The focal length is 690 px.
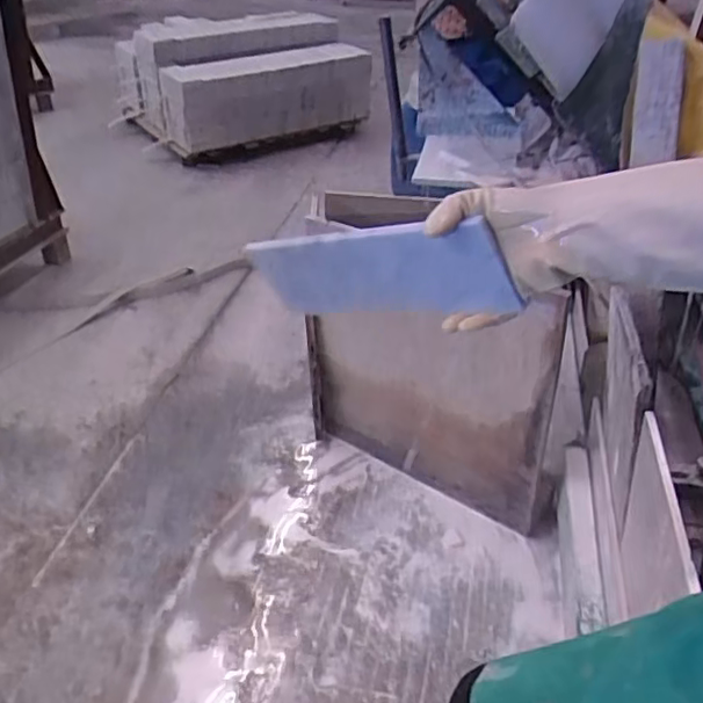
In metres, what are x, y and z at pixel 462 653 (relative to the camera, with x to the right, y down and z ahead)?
(0.196, 0.535, 1.224)

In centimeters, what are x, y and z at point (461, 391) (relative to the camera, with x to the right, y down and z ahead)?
(21.2, 7.7, 133.4)

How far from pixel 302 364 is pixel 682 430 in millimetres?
975

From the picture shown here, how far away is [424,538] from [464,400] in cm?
31.2

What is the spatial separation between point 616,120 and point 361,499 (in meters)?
0.909

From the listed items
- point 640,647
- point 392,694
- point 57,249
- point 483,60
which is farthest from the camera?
point 57,249

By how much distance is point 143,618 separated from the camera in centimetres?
130.0

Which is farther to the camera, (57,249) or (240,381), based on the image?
(57,249)

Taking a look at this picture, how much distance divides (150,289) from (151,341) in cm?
24.4

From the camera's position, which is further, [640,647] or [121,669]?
[121,669]

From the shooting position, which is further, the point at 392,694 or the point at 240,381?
the point at 240,381

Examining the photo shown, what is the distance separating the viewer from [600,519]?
1.212 meters

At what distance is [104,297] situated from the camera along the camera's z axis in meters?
2.141

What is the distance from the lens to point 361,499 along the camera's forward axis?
1.529 metres

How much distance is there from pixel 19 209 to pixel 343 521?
1.322 meters

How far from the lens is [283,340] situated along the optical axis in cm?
198.5

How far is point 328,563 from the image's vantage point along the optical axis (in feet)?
4.528

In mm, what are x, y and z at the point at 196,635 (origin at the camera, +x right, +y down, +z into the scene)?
(-283, 518, 1262)

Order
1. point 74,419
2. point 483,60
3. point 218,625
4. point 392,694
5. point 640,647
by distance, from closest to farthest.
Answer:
point 640,647, point 392,694, point 218,625, point 74,419, point 483,60

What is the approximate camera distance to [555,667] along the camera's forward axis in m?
0.617

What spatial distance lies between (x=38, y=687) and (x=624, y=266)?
1.182 m

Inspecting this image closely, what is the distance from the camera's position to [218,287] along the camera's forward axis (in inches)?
86.71

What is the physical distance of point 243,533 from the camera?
4.781 ft
